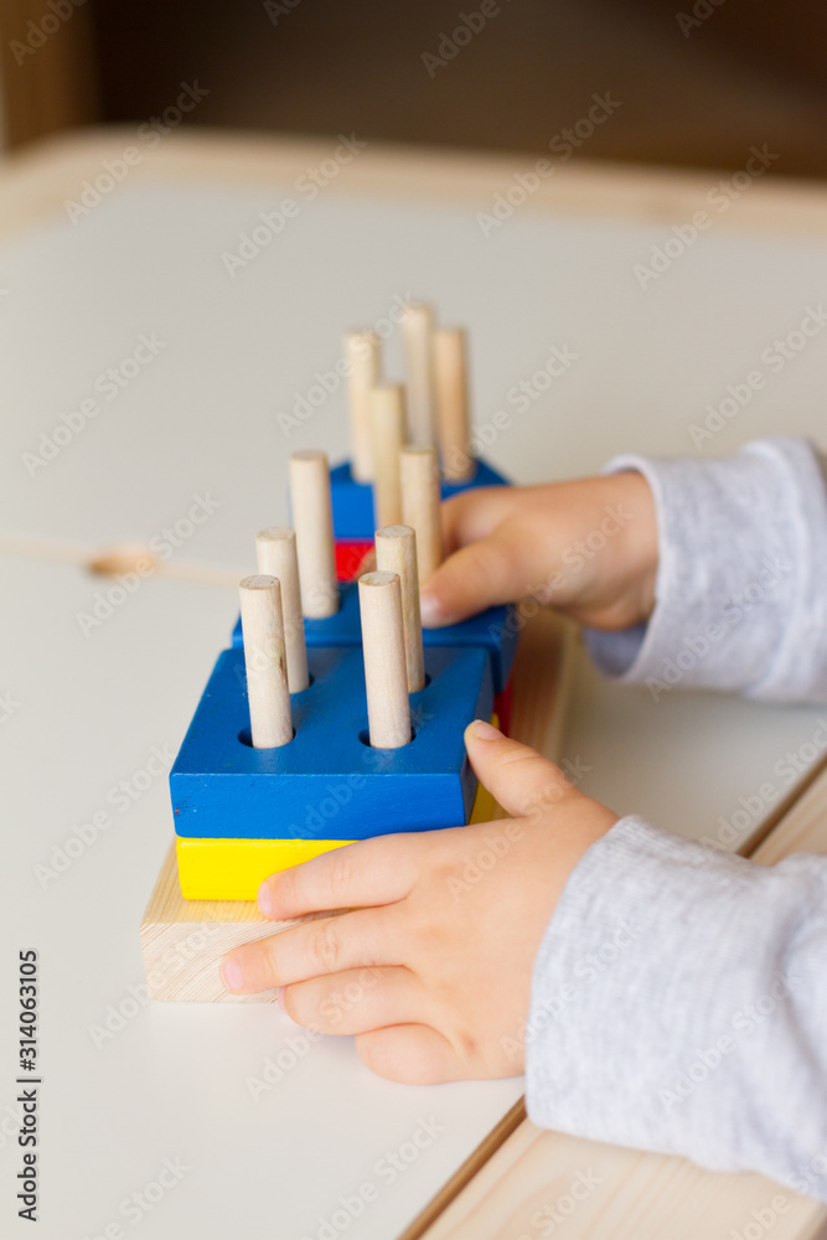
Estimate depth: the wooden dowel rod located at (384,660). No need to be exact.
About 46 centimetres.
Estimate depth: the yellow wooden block located at (239,864). No need to be exact.
About 47 centimetres.
Estimate depth: the wooden base board. No need to be exact.
About 47 centimetres.
Estimate depth: point (127,925). No need to be exact.
About 49 centimetres.
Estimate depth: point (536,941). No need to be exact.
About 44 centimetres.
Estimate depth: point (5,722). No need to be exact.
About 57 centimetres.
What's the depth of point (362,900) in this frame? No need to be exact.
About 46 centimetres.
